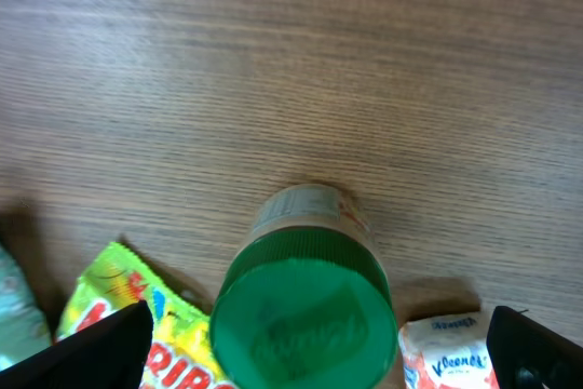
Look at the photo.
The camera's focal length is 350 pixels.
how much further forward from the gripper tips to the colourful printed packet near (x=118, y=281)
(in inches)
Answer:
3.5 inches
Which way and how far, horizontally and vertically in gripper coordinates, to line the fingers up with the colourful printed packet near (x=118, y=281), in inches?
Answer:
left by 4.6 inches, then down by 2.3 inches
